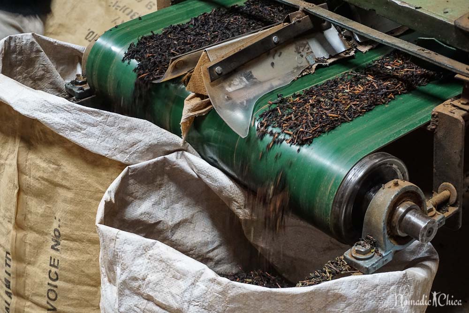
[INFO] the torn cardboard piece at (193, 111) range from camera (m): 1.8
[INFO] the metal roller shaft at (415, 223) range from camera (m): 1.5
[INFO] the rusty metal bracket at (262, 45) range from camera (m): 1.8
